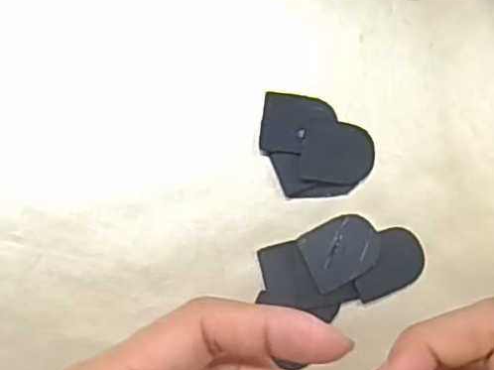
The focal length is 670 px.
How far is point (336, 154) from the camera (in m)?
0.299
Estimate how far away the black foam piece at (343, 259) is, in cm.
29.6
